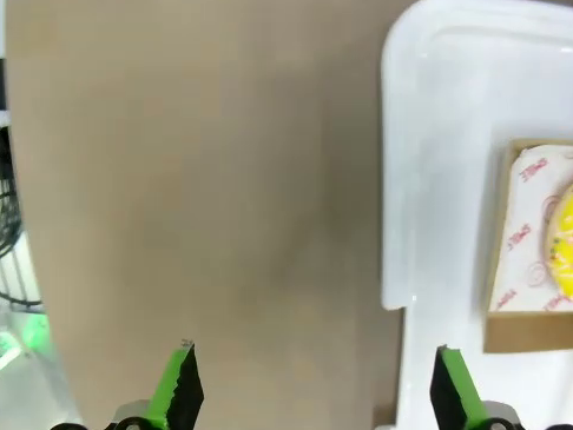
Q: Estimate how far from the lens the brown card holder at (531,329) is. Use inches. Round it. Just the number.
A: 10
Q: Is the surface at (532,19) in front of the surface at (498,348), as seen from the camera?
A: yes
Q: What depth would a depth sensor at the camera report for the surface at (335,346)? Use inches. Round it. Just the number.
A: 11
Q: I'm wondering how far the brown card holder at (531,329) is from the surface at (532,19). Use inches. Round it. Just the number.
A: 8
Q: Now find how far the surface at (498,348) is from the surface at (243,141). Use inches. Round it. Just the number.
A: 8
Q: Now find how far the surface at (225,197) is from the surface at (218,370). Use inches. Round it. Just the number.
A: 5
